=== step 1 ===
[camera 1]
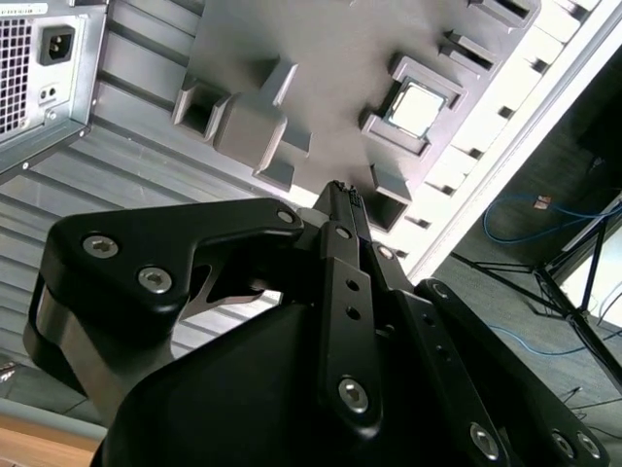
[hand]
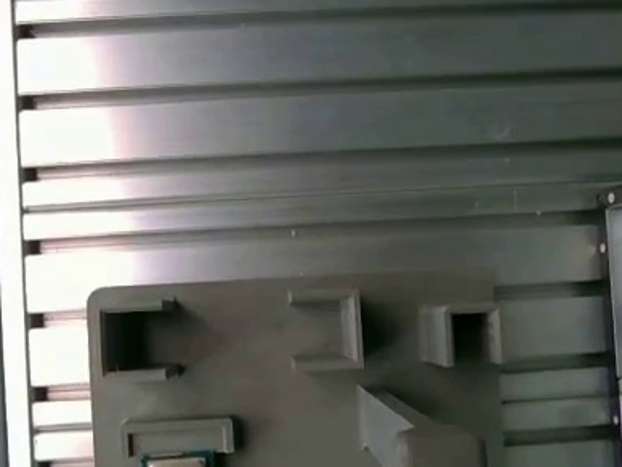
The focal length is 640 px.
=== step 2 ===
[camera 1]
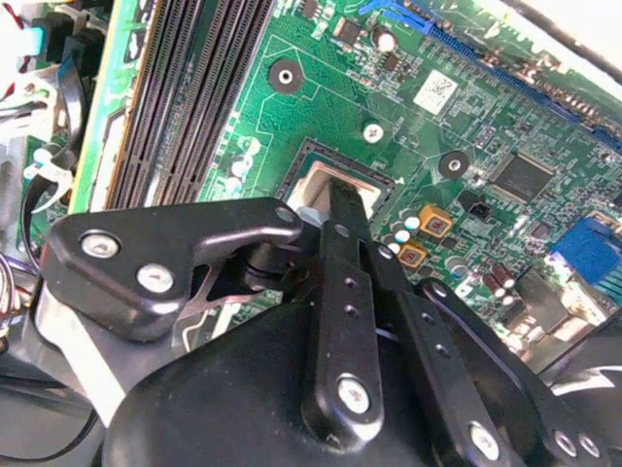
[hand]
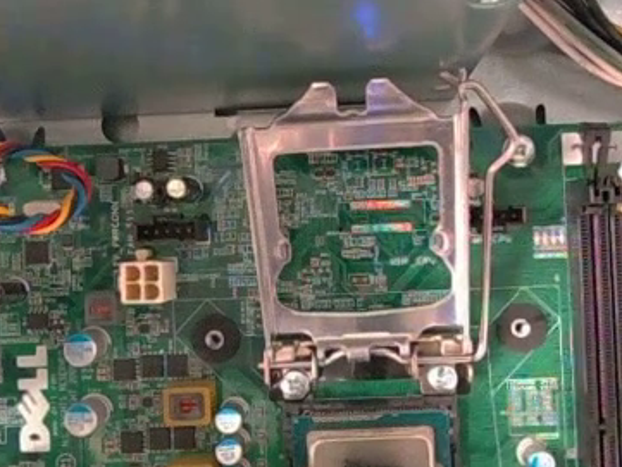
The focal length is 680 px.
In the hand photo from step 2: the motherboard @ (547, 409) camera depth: 16.6 centimeters.
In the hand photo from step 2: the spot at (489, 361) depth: 16.7 centimeters.
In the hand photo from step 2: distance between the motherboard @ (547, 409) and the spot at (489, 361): 1.8 centimeters.
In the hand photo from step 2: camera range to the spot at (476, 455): 16.8 centimeters.
